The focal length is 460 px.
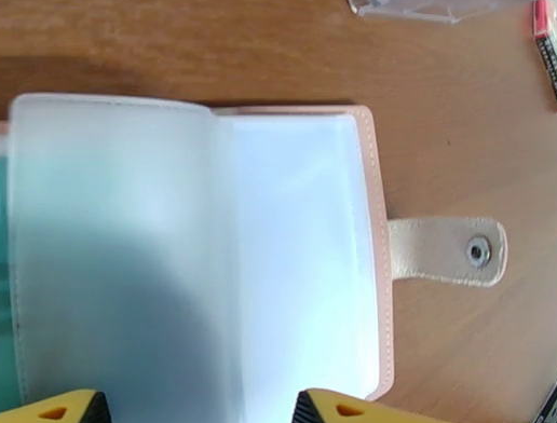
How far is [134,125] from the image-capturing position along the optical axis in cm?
9.5

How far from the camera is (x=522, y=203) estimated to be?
0.880 ft

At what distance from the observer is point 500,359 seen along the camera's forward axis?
24.7 cm

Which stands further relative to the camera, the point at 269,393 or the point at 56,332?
the point at 269,393

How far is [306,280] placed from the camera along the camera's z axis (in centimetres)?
13.5

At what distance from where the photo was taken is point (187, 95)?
113 mm

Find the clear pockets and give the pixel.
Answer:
(119, 271)

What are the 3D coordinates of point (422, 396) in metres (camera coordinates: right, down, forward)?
(0.068, 0.084, 0.185)

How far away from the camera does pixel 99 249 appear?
0.089 meters

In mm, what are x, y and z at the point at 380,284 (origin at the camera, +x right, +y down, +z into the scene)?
(37, 26, 160)

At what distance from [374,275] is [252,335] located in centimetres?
5.5

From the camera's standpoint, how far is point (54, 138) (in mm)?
84

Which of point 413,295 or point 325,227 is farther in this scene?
point 413,295

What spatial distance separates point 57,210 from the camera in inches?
3.32

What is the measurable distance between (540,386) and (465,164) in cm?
26.0

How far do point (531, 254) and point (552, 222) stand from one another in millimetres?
65

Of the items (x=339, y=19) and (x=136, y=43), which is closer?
(x=136, y=43)

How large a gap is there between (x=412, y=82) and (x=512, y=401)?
24.5 centimetres
